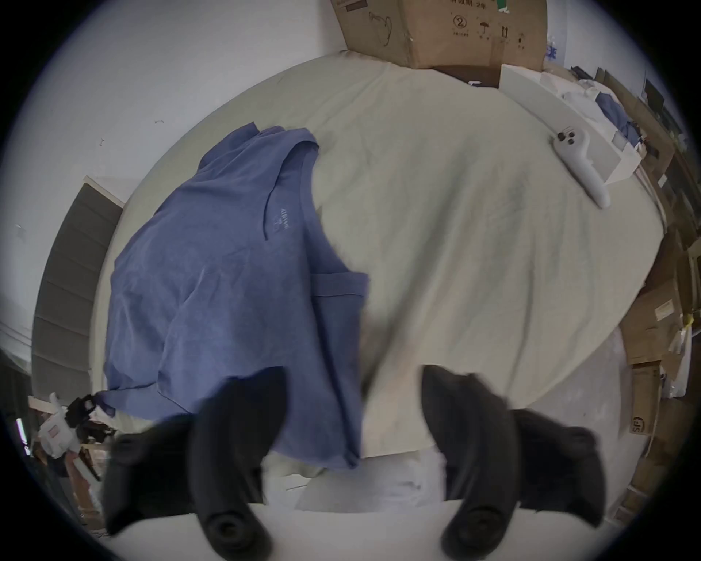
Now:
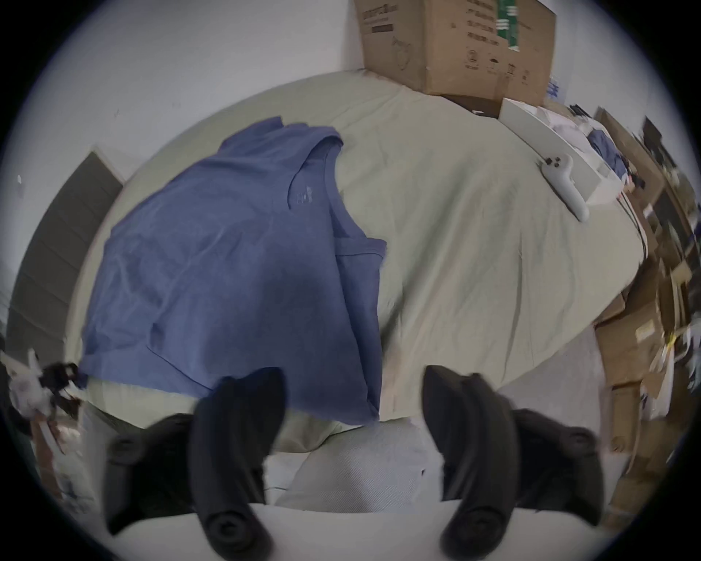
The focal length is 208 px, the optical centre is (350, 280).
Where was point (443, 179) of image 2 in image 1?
[438, 176]
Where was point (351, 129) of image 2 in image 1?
[330, 124]
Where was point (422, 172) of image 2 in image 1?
[412, 171]
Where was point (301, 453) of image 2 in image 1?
[301, 477]
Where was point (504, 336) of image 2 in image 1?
[504, 374]
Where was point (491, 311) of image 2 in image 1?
[491, 347]
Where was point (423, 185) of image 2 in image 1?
[413, 188]
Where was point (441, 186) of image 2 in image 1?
[435, 187]
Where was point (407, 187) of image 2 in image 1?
[394, 193]
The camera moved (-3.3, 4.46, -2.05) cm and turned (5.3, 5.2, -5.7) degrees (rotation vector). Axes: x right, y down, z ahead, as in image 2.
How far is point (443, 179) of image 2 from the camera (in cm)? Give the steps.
Same point in image 1: (438, 176)
Lens distortion: too large to triangulate
Depth ≈ 21.7 cm
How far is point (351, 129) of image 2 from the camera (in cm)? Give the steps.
Same point in image 1: (330, 124)
Lens distortion: too large to triangulate
Depth ≈ 28.9 cm
